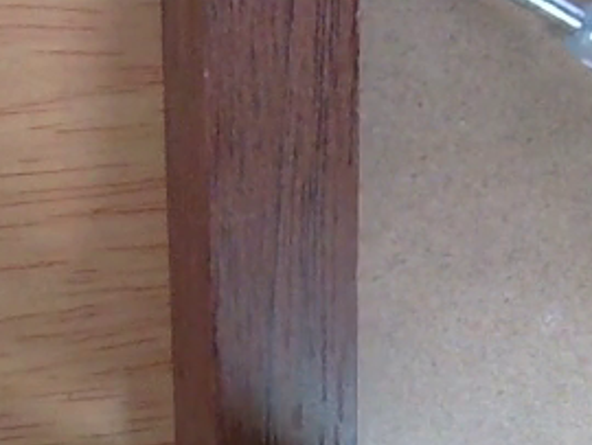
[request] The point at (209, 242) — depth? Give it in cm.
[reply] 7.9 cm from the camera.
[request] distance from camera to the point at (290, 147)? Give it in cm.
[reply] The camera is 8.1 cm from the point at (290, 147).
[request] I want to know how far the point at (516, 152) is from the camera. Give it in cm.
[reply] It's about 9.8 cm away.
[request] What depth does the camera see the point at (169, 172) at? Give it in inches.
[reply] The point at (169, 172) sits about 3.5 in away.
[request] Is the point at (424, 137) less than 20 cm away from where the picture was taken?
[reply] yes
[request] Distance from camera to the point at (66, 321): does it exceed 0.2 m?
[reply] no
